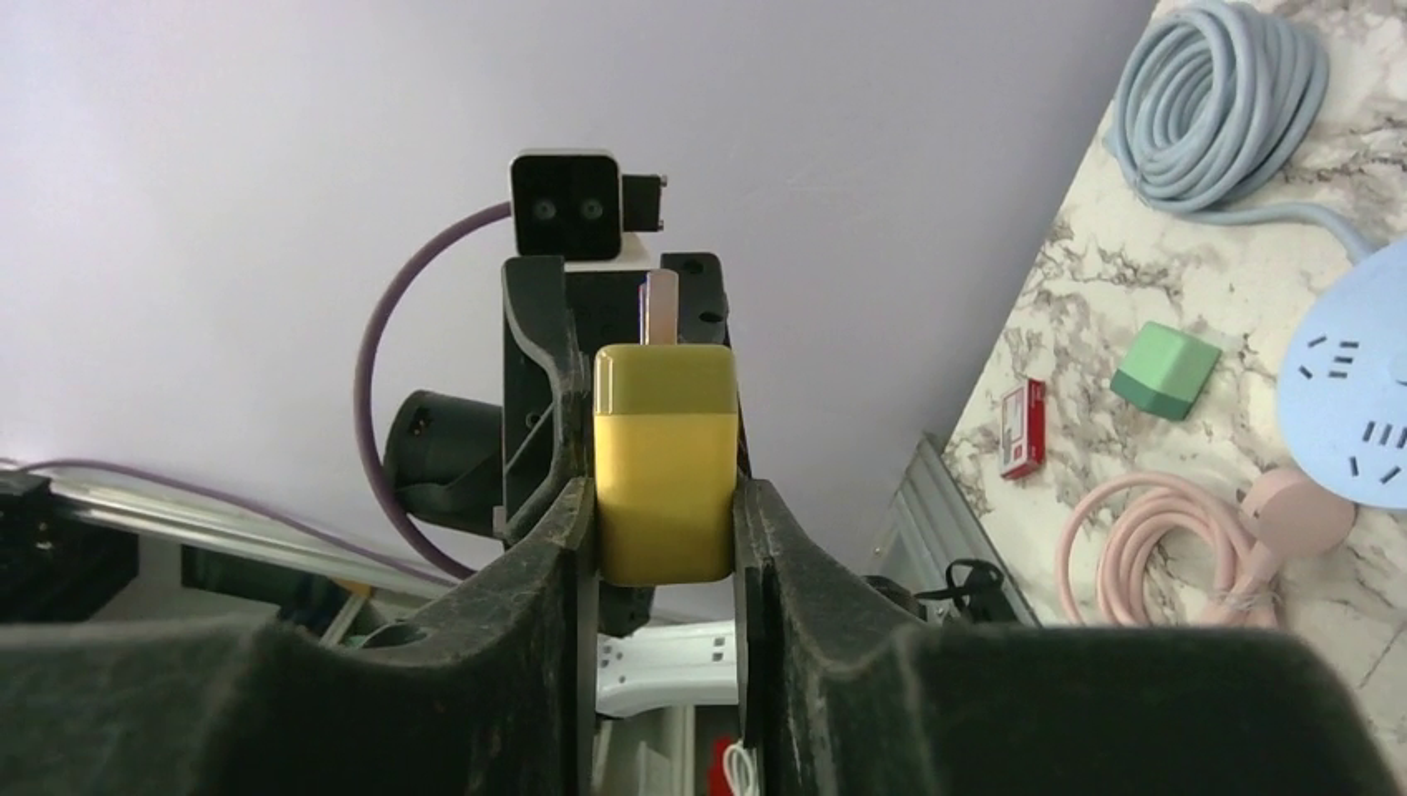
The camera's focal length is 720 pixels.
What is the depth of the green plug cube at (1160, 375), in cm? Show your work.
True size ≈ 4.7 cm
Endpoints: (1142, 410), (1184, 333)
Size in pixels = √((1184 - 1142)² + (410 - 333)²) = 88 px
Depth = focal length × true size / size in pixels = 720 × 4.7 / 88 = 38.5 cm
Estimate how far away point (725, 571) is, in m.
0.133
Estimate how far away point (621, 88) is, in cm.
59.3
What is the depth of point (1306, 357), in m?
0.305
